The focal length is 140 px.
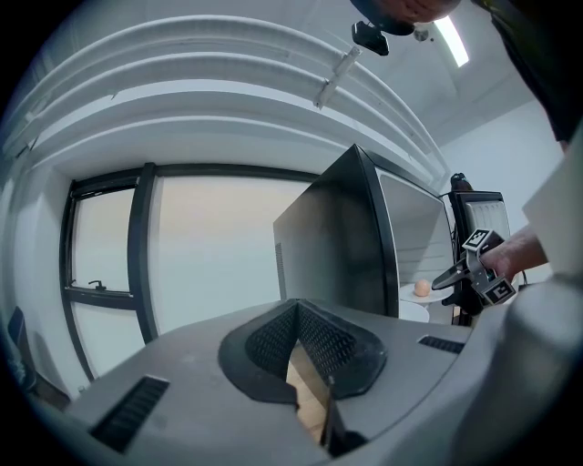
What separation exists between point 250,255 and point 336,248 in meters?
0.769

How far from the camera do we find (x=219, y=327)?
6.4 cm

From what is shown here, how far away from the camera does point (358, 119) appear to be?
0.775 metres

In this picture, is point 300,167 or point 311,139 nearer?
point 311,139

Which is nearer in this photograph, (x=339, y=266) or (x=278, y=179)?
(x=339, y=266)

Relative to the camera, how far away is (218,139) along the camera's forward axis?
0.645 meters

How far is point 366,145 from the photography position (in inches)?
42.13

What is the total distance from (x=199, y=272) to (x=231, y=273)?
20.0 cm

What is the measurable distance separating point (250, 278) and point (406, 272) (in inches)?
31.29

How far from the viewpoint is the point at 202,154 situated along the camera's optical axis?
71.6 centimetres

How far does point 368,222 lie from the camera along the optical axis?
0.387 feet

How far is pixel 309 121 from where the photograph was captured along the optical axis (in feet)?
2.696

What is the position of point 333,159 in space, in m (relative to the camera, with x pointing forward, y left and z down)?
(0.973, -0.308, -0.564)

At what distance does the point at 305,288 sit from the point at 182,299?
0.844m

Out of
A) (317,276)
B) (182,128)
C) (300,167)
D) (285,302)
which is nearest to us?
(285,302)

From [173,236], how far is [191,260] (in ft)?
0.646

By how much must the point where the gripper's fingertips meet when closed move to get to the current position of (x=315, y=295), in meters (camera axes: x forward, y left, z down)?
(0.098, -0.027, 0.048)

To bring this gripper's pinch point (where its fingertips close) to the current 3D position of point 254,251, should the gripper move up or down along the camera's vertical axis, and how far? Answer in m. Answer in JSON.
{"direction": "down", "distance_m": 0.071}

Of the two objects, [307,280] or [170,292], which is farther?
[170,292]

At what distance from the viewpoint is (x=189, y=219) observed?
29.38 inches

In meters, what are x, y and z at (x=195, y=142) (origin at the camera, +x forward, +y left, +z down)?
(0.614, 0.573, -0.524)

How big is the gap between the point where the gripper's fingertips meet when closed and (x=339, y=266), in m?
0.066

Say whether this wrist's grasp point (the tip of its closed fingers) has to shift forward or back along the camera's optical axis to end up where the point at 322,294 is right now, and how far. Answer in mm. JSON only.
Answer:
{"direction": "forward", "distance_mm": 81}

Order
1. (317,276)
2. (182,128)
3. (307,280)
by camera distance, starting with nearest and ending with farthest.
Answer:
(317,276) → (307,280) → (182,128)

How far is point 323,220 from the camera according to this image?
7.14 inches

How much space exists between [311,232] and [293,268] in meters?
0.109

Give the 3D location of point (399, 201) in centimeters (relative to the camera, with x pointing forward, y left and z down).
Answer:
(22.2, -20.1, -5.9)
